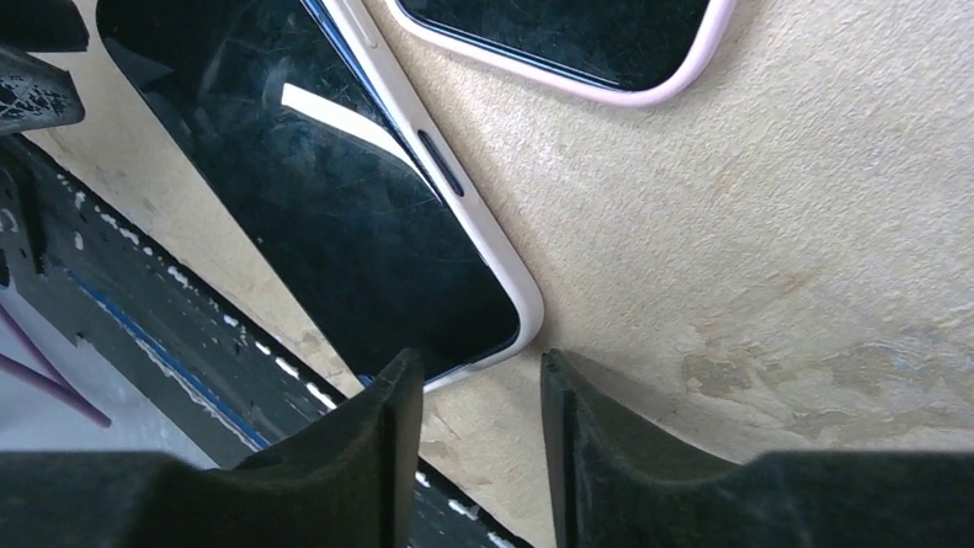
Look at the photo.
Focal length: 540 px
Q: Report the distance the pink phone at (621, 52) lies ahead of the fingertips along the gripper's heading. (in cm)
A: 1.8 centimeters
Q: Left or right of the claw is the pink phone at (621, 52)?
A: Right
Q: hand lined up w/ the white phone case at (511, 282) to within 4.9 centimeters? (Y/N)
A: Y
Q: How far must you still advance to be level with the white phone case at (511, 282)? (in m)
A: 0.010 meters
